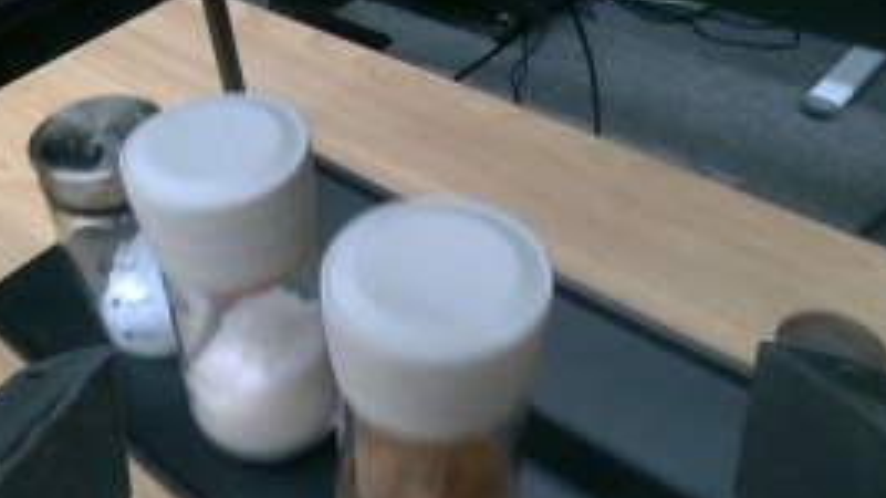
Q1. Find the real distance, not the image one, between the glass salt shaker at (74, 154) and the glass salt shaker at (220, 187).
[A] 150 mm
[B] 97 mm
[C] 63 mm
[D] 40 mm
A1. B

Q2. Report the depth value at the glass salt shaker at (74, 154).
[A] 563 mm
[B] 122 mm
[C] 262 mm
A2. C

